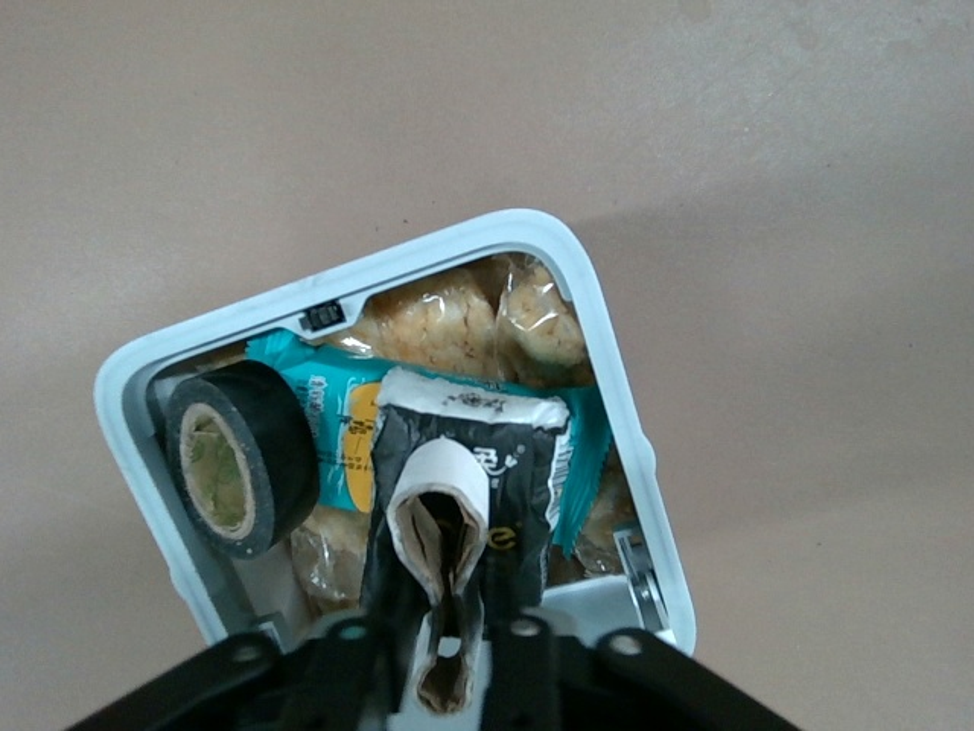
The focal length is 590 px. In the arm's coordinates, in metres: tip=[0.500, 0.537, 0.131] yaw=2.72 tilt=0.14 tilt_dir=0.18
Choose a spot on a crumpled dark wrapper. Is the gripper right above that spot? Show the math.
Crumpled dark wrapper: at (522, 500)
Spot straight below the gripper: (452, 582)
Error right in the image: about 0.019 m
Error up in the image: about 0.025 m
Image right, in the arm's axes = (cos(yaw), sin(yaw)) = (cos(2.72), sin(2.72)) = (-0.912, 0.409)
Image up, in the arm's axes = (-sin(yaw), cos(yaw)) = (-0.409, -0.912)
Move = error right * image right + error up * image up = 0.019 * (-0.912, 0.409) + 0.025 * (-0.409, -0.912) = (-0.028, -0.015) m
Goal = tip + move = (0.500, 0.537) + (-0.028, -0.015) = (0.472, 0.522) m
Distance to move = sqrt((-0.028)^2 + (-0.015)^2) = 0.032 m
Lined up (within 0.02 m)? 0.032 >= 0.02, so no
